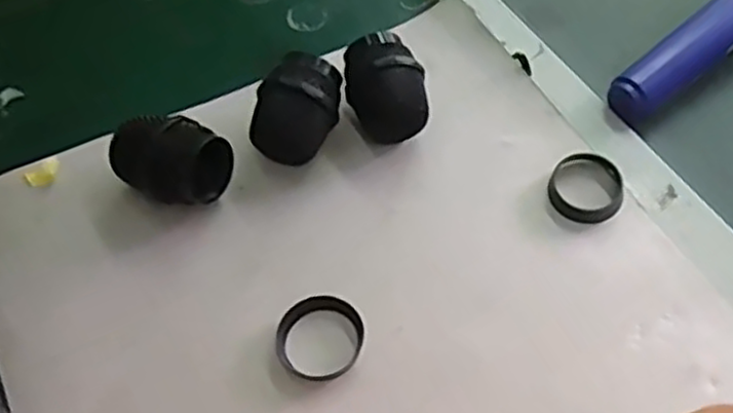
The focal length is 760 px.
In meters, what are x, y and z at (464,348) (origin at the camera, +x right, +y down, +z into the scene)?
(0.051, 0.074, 0.397)

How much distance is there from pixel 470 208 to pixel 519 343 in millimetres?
85

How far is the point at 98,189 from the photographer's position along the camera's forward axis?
0.461 m

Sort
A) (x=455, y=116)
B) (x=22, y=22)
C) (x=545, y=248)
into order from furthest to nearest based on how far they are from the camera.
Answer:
(x=22, y=22), (x=455, y=116), (x=545, y=248)

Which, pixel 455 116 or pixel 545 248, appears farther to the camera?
pixel 455 116

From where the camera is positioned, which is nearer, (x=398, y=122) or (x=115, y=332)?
(x=115, y=332)

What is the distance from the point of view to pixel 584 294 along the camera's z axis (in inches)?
16.04

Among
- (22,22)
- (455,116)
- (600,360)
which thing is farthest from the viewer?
(22,22)

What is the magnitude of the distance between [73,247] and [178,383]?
109mm

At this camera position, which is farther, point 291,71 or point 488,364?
point 291,71

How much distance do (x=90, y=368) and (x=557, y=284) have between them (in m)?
0.245

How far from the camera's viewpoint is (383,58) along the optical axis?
0.445m

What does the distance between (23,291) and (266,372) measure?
0.144m

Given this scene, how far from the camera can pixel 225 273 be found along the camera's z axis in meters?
0.421

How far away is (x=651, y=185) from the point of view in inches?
17.29

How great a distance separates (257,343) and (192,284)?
52 millimetres

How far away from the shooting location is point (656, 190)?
1.435 feet

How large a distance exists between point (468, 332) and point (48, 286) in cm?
22.7

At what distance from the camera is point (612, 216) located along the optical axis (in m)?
0.425

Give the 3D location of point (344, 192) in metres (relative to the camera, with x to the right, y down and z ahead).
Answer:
(-0.013, -0.008, 0.455)

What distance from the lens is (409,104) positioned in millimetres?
458

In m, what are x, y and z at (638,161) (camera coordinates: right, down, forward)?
(0.165, -0.027, 0.451)

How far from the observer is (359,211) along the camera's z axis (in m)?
0.446
